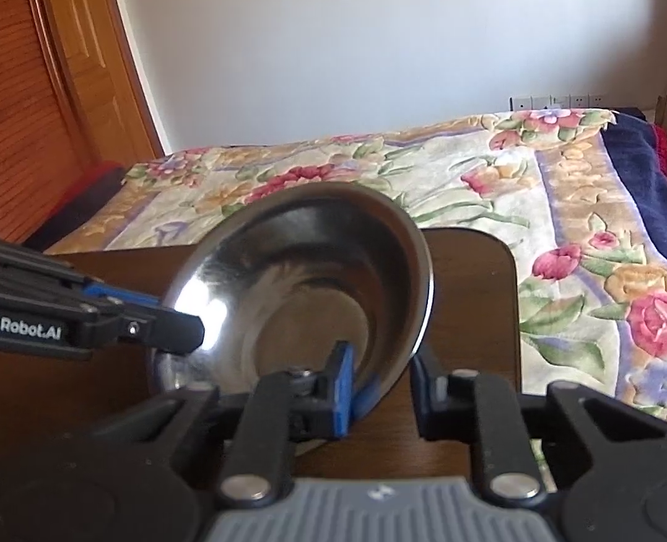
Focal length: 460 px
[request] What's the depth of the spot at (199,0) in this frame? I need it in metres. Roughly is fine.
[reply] 1.8
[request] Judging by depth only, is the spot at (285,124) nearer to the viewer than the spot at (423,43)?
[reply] No.
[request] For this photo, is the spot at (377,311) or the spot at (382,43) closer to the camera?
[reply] spot at (377,311)
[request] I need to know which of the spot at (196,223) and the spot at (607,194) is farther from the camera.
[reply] spot at (196,223)
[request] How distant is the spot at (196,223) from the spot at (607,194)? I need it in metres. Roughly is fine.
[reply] 0.9
